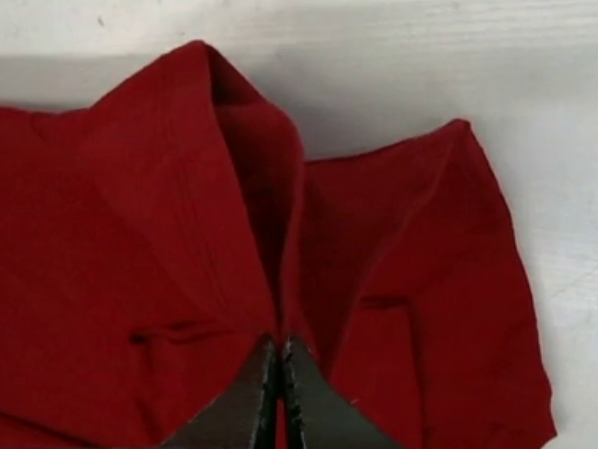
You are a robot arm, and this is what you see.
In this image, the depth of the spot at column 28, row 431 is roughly 441 millimeters.
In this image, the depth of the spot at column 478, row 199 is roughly 302 millimeters.
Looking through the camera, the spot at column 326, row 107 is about 320 millimeters away.
